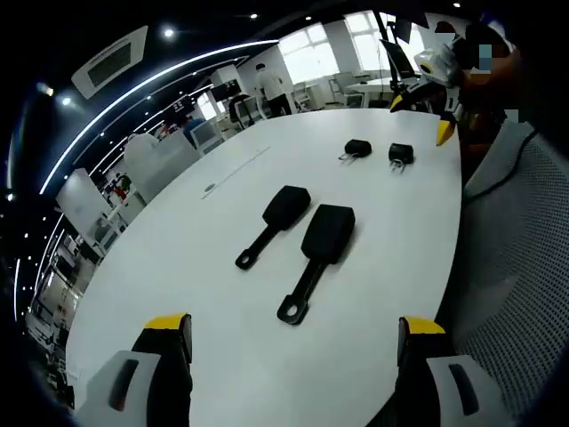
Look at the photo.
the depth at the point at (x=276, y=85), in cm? Around 236.0cm.
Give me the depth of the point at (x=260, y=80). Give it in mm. Around 2280mm.
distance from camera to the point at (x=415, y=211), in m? Around 0.226m.
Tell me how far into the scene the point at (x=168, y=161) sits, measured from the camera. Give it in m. Around 0.930m.
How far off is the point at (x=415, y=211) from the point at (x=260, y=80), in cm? Around 315.3cm.
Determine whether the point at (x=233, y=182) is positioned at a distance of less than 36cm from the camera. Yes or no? No.
